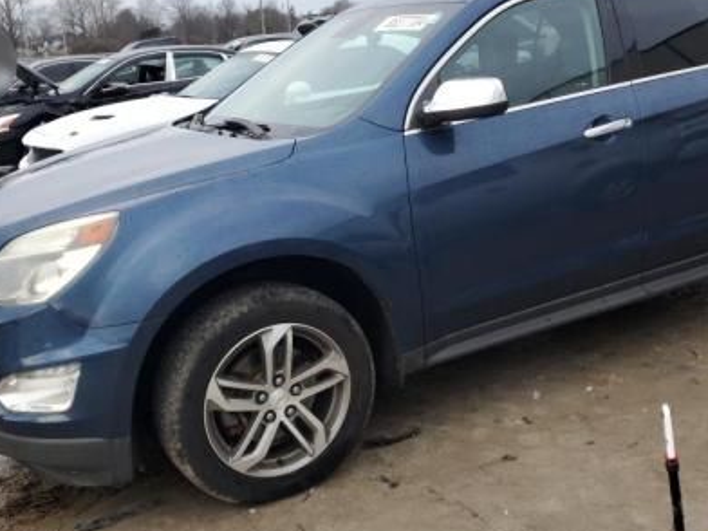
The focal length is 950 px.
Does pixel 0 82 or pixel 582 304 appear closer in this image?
pixel 582 304

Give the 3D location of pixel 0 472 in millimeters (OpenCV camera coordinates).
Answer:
(-1451, 851, 4057)

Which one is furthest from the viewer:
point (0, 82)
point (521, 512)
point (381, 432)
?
point (0, 82)

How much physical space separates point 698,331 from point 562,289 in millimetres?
1215

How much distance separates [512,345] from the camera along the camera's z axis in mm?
4846

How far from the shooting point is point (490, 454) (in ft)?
12.2

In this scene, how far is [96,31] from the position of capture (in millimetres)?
51753

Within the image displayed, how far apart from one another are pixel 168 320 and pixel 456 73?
1495 millimetres

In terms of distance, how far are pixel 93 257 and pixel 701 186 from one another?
8.78 ft

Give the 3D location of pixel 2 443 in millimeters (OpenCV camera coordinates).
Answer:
(-1155, 586, 3243)

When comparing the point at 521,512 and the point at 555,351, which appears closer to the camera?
the point at 521,512

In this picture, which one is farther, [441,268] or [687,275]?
[687,275]

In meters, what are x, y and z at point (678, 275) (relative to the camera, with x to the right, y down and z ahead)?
(1.50, 0.05, 4.31)

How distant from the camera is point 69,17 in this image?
5285 centimetres

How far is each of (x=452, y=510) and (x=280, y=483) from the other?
621 millimetres

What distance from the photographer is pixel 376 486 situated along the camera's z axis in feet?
11.6

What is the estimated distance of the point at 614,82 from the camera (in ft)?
13.2

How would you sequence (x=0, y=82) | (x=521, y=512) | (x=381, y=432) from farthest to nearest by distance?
(x=0, y=82)
(x=381, y=432)
(x=521, y=512)

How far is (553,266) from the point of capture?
12.8ft

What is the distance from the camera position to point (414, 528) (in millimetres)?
3233

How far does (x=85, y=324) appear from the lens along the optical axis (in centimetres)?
312

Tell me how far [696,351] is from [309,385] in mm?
2098

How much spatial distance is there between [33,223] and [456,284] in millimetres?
1546
